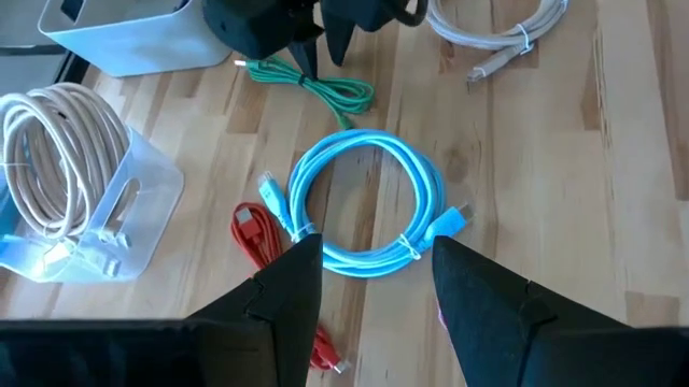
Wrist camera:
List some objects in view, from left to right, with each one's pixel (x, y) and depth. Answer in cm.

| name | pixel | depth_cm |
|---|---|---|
| white cable | [64, 144] | 27.8 |
| clear plastic bin | [101, 254] | 28.9 |
| white plastic bin | [122, 38] | 36.3 |
| red usb cable | [253, 228] | 30.7 |
| green cable | [342, 96] | 34.3 |
| blue ethernet cable | [430, 219] | 27.2 |
| white cable | [518, 40] | 30.8 |

